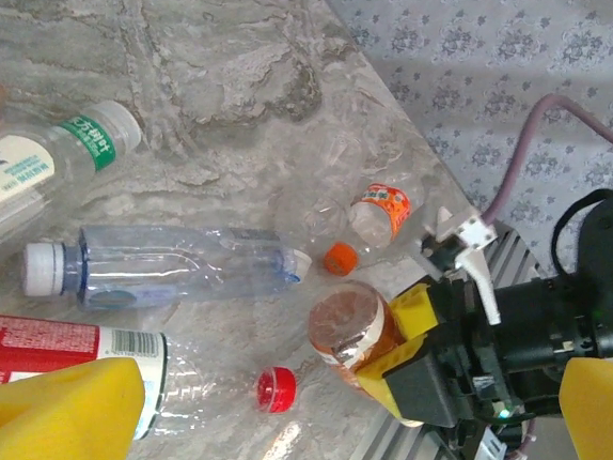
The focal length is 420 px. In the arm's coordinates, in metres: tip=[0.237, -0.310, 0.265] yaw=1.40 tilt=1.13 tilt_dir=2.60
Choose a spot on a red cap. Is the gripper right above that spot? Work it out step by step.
Red cap: at (277, 389)
Where the gripper would land: (110, 447)
Error right in the picture ≈ 0.092 m
Error up in the picture ≈ 0.039 m
Picture right, in the arm's axes = (cos(yaw), sin(yaw)) = (cos(1.40), sin(1.40)) = (0.170, 0.985)
Picture up, in the arm's axes = (-sin(yaw), cos(yaw)) = (-0.985, 0.170)
Move = error right · picture right + error up · picture up = 0.092 · (0.170, 0.985) + 0.039 · (-0.985, 0.170) = (-0.023, 0.097) m
Goal = tip + move = (0.237, -0.310) + (-0.023, 0.097) = (0.214, -0.213) m
Length of the move = √((-0.023)² + 0.097²) = 0.100 m
Lined up (within 0.02 m)? 0.100 ≥ 0.02, so no
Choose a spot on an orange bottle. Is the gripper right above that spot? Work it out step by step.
Orange bottle: at (350, 336)
Where the gripper would land: (110, 447)
Error right in the picture ≈ 0.105 m
Error up in the picture ≈ 0.064 m
Picture right, in the arm's axes = (cos(yaw), sin(yaw)) = (cos(1.40), sin(1.40)) = (0.170, 0.985)
Picture up, in the arm's axes = (-sin(yaw), cos(yaw)) = (-0.985, 0.170)
Move = error right · picture right + error up · picture up = 0.105 · (0.170, 0.985) + 0.064 · (-0.985, 0.170) = (-0.045, 0.114) m
Goal = tip + move = (0.237, -0.310) + (-0.045, 0.114) = (0.192, -0.196) m
Length of the move = √((-0.045)² + 0.114²) = 0.123 m
Lined up (within 0.02 m)? 0.123 ≥ 0.02, so no
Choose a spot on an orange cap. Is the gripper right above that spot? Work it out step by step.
Orange cap: at (340, 259)
Where the gripper would land: (110, 447)
Error right in the picture ≈ 0.154 m
Error up in the picture ≈ 0.169 m
Picture right, in the arm's axes = (cos(yaw), sin(yaw)) = (cos(1.40), sin(1.40)) = (0.170, 0.985)
Picture up, in the arm's axes = (-sin(yaw), cos(yaw)) = (-0.985, 0.170)
Move = error right · picture right + error up · picture up = 0.154 · (0.170, 0.985) + 0.169 · (-0.985, 0.170) = (-0.140, 0.180) m
Goal = tip + move = (0.237, -0.310) + (-0.140, 0.180) = (0.097, -0.130) m
Length of the move = √((-0.140)² + 0.180²) = 0.228 m
Lined up (within 0.02 m)? 0.228 ≥ 0.02, so no
